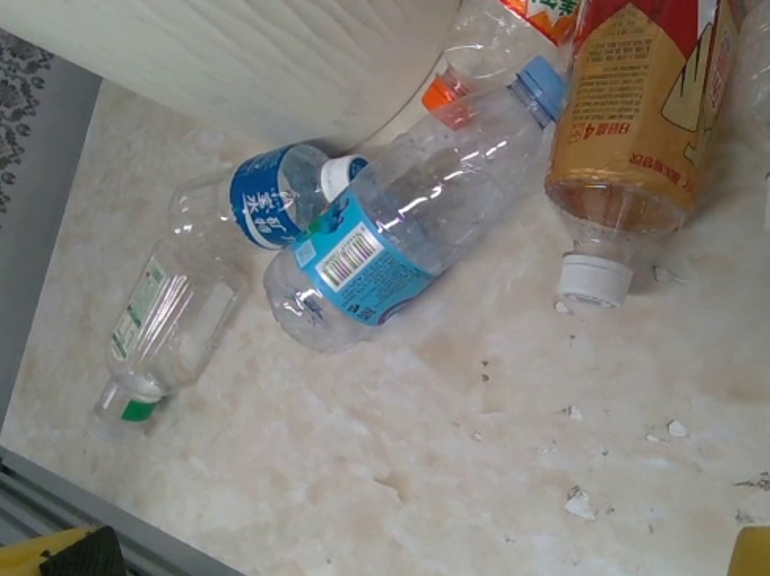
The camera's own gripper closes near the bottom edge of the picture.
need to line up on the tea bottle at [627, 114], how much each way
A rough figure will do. 0.08 m to the right and 0.04 m up.
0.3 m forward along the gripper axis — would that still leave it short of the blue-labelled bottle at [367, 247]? No.
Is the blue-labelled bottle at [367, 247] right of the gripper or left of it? Left.
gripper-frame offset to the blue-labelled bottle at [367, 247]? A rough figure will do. 0.03 m to the left, 0.03 m down and 0.24 m forward.
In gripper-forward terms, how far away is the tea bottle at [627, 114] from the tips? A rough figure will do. 0.19 m.
